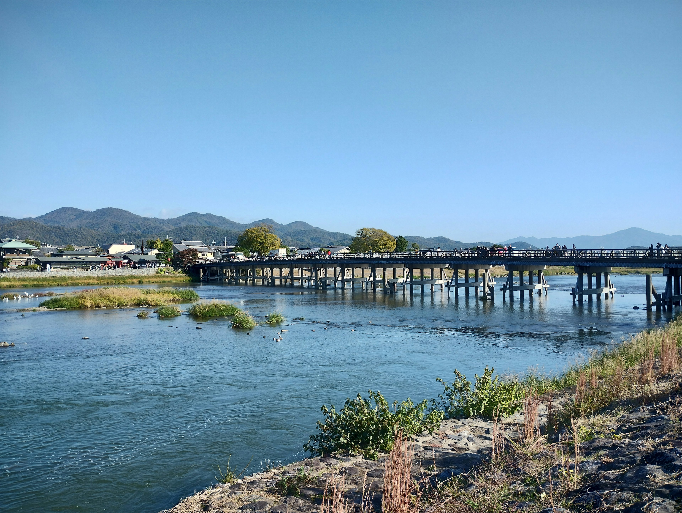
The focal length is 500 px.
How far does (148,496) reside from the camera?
9992 millimetres

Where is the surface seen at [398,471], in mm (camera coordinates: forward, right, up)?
(6672, 767, -2843)

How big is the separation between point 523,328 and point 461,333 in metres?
4.94

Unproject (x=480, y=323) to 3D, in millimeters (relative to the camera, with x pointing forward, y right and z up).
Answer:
(35750, 9876, -4721)

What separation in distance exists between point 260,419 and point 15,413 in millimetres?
7733

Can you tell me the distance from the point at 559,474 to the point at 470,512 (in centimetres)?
162

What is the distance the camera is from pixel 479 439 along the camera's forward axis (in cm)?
1118

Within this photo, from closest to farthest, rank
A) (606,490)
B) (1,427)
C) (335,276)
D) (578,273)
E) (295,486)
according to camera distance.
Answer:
(606,490) → (295,486) → (1,427) → (578,273) → (335,276)

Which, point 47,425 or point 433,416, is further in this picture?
point 47,425

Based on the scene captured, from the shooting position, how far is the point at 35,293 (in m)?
64.2

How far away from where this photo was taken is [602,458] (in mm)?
7902

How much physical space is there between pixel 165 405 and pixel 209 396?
58.7 inches

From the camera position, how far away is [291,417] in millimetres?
14570

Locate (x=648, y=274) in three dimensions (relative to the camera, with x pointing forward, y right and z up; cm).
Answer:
(3762, 2293, -131)

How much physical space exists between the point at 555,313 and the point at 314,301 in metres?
24.8

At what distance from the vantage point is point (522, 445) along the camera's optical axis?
363 inches

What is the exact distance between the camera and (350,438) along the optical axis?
10805 millimetres

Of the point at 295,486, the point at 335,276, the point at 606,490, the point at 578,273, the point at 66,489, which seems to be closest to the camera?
the point at 606,490

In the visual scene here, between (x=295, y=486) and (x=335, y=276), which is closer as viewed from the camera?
(x=295, y=486)

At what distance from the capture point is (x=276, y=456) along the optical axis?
38.5 ft

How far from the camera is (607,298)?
49500mm

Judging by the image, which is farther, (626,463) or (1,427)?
(1,427)

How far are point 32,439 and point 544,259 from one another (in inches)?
1756
